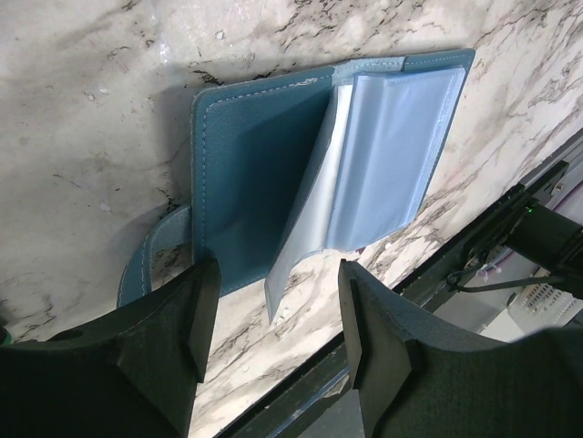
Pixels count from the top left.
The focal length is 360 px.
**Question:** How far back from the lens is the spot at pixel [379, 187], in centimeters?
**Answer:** 18.2 centimeters

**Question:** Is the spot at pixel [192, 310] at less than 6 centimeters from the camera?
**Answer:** no

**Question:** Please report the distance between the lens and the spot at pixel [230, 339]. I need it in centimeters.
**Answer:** 20.5 centimeters

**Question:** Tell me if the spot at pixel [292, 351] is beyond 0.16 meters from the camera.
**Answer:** yes

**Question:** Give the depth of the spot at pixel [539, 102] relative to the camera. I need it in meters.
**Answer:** 0.294 meters

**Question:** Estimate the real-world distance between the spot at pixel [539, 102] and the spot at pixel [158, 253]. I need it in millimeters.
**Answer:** 321 millimeters

